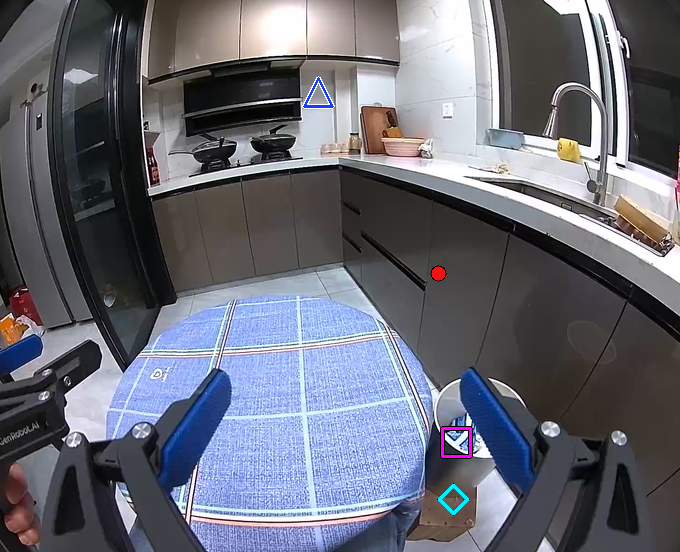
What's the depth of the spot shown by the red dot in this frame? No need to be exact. 93 cm
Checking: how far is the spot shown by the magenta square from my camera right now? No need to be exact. 47 cm
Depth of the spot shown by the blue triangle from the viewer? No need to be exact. 196 cm
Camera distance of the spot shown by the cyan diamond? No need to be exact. 47 cm
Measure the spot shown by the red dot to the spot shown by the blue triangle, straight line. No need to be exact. 188 cm
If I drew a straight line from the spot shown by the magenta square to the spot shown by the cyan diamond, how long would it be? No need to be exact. 18 cm
